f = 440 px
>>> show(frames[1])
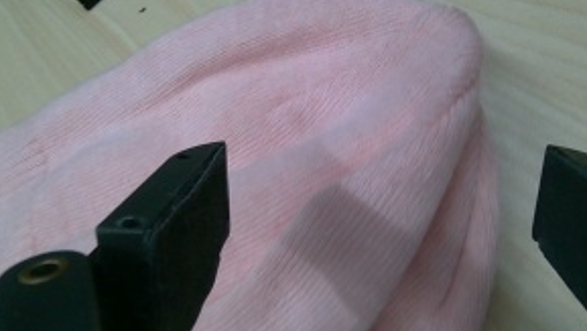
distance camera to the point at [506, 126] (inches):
6.1
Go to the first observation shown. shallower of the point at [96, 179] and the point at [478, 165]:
point at [478, 165]
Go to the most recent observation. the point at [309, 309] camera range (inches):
5.1
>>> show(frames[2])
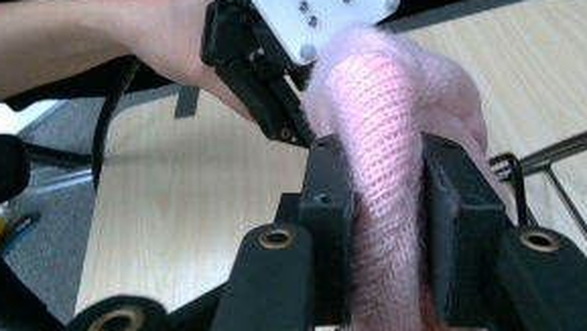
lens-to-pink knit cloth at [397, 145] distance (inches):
3.4
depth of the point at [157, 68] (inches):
10.9
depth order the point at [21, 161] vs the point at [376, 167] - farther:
point at [21, 161]
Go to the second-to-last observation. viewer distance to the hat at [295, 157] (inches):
5.6
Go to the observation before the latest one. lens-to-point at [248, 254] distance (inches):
5.5
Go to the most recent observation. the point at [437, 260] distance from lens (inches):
3.2
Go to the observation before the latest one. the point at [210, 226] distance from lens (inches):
3.4
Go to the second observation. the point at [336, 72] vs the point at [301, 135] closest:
point at [336, 72]
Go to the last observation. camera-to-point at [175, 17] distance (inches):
10.1
